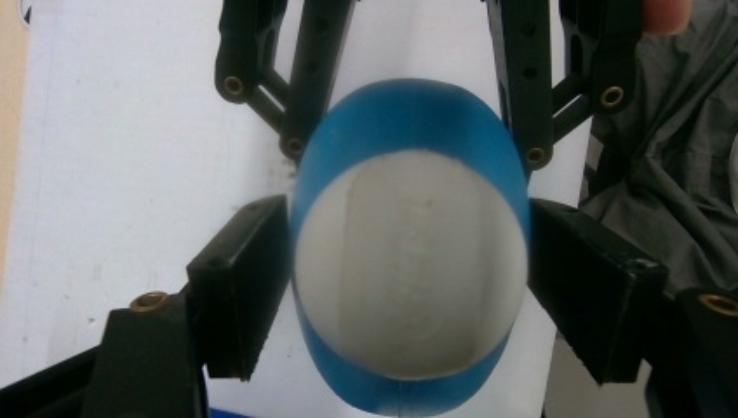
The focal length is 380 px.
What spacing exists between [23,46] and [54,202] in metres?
0.158

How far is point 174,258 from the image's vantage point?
338mm

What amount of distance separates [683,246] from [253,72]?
456 millimetres

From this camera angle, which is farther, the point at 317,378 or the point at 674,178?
the point at 674,178

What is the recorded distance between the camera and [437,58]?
12.43 inches

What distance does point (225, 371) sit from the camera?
0.074 m

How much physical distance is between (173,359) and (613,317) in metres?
0.073

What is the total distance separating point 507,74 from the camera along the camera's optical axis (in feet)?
0.300

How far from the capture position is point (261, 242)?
8.2 centimetres

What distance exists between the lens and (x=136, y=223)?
34.0 centimetres

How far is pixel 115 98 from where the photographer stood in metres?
0.339

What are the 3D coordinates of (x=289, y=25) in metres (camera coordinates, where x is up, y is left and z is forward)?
(0.159, 0.069, 0.325)

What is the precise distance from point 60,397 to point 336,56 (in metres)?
0.085

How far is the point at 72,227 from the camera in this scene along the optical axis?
0.346m

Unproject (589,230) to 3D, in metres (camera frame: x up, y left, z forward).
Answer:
(-0.004, -0.045, 0.078)

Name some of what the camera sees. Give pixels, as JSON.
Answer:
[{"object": "white cap", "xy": [409, 262]}]

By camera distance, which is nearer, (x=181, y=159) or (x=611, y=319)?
(x=611, y=319)

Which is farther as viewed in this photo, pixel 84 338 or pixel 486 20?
pixel 84 338
